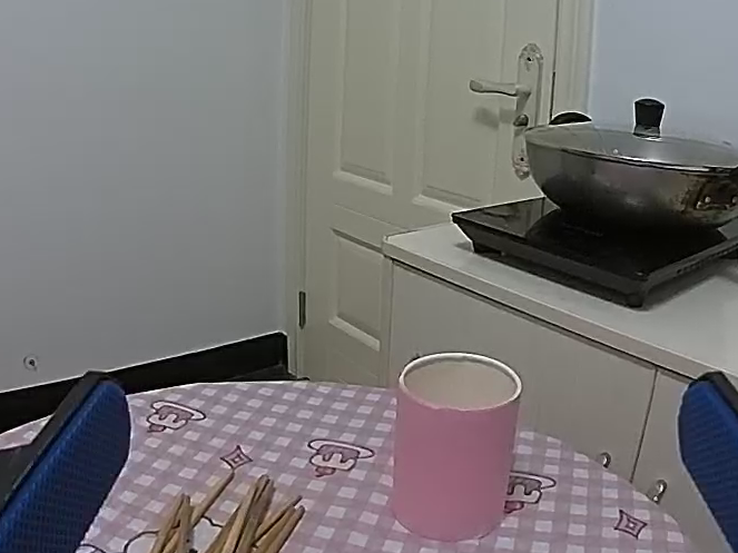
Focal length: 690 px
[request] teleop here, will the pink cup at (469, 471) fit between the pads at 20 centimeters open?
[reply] Yep.
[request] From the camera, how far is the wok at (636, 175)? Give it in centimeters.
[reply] The wok at (636, 175) has a depth from the camera of 72.6 centimeters.
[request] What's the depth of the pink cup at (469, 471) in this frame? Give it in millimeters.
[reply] The pink cup at (469, 471) sits 410 millimeters from the camera.
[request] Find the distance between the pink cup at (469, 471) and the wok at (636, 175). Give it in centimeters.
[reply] The direct distance between the pink cup at (469, 471) and the wok at (636, 175) works out to 42.7 centimeters.
